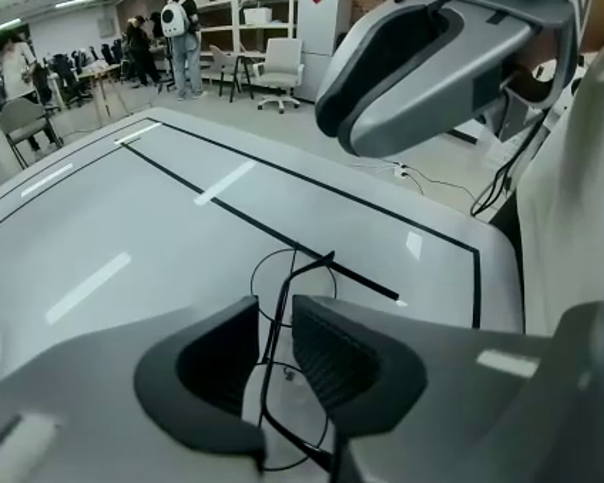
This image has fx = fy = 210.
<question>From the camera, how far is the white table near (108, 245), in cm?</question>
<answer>13.5 cm or so.</answer>
